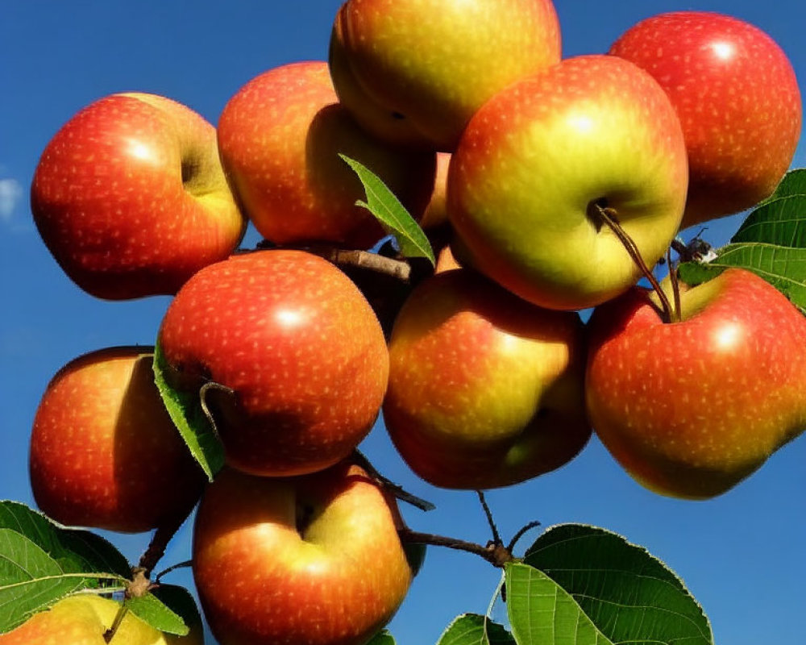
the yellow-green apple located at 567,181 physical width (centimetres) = 8
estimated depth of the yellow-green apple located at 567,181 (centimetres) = 44
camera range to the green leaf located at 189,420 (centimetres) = 45
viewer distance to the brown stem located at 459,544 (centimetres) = 49
